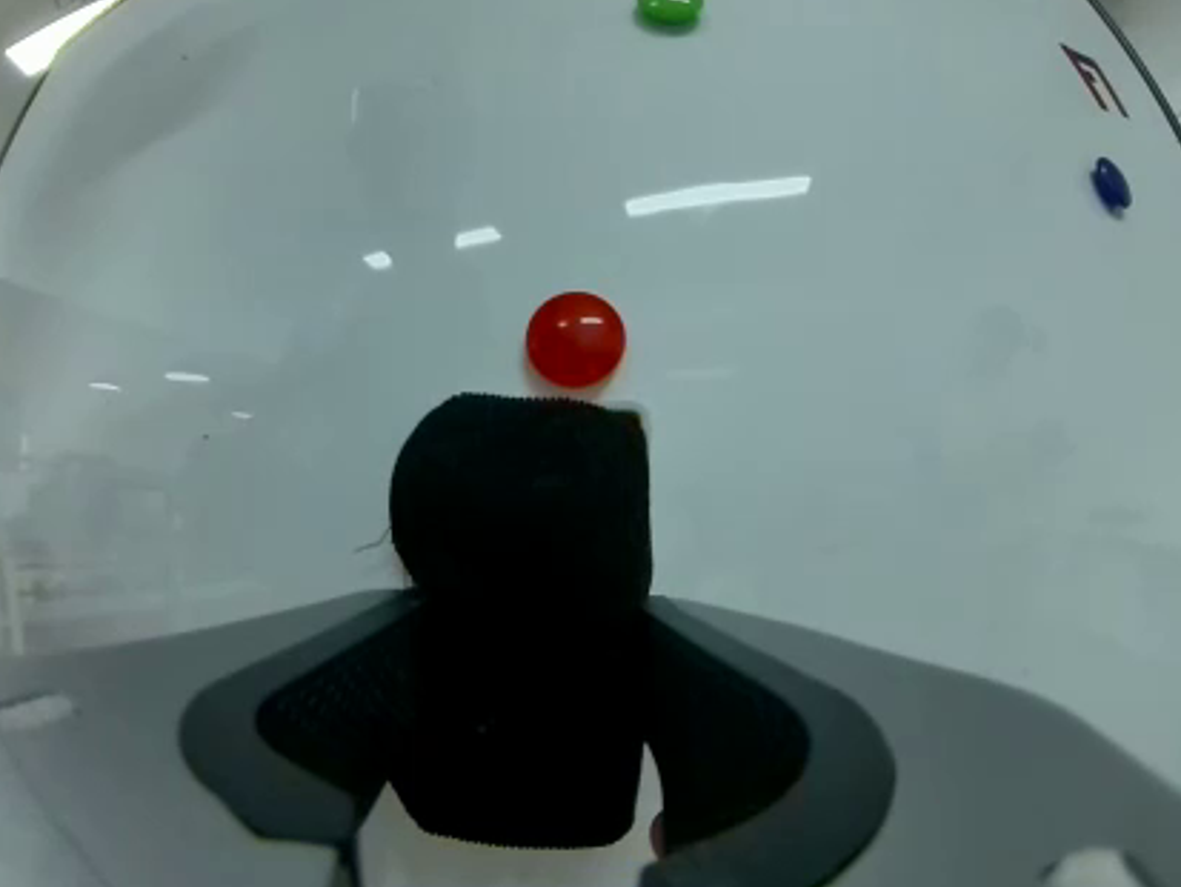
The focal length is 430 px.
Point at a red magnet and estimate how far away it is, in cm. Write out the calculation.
Pixel: (573, 339)
Endpoints: (524, 341), (624, 341)
Apparent span = 624 − 524 = 100 px
True span ≈ 2.9 cm
Distance from the camera = focal length × true span / apparent span = 430 × 2.9 / 100 = 12.5 cm
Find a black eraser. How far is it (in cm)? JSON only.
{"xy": [519, 579], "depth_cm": 8.9}
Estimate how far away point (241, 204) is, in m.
0.166
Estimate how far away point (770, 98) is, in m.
0.140
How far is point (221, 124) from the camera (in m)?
0.182
